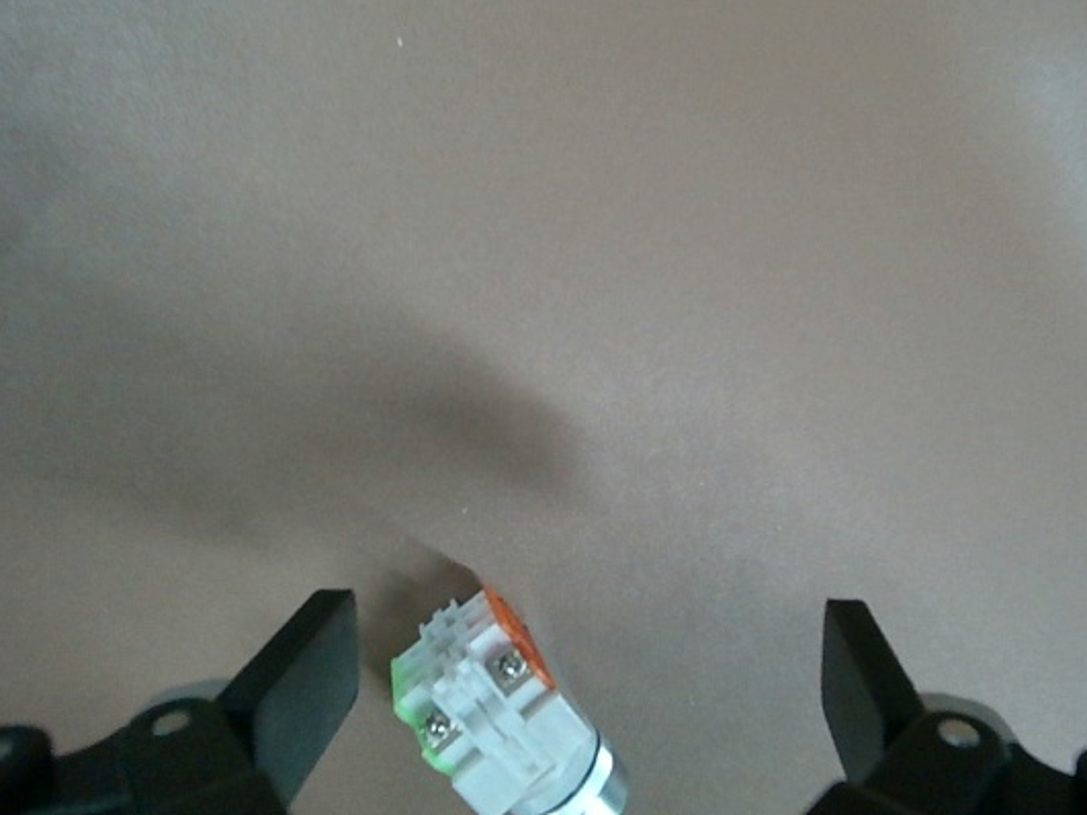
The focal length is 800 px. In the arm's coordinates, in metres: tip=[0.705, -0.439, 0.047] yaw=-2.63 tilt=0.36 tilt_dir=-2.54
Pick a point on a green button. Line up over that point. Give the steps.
Green button: pixel (496, 730)
Spot straight below the gripper: (542, 578)
Offset right in the image ≈ -0.019 m
Offset up in the image ≈ -0.018 m
Image right, in the arm's axes = (cos(yaw), sin(yaw)) = (cos(-2.63), sin(-2.63)) = (-0.872, -0.490)
Image up, in the arm's axes = (-sin(yaw), cos(yaw)) = (0.490, -0.872)
Move = offset right * image right + offset up * image up = -0.019 * (-0.872, -0.490) + (-0.018) * (0.490, -0.872) = (0.008, 0.025) m
New position = tip + move = (0.705, -0.439) + (0.008, 0.025) = (0.713, -0.414) m
Length of the move = sqrt(0.008^2 + 0.025^2) = 0.026 m
Lined up to begin with (within 0.02 m)? 0.026 >= 0.02, so no
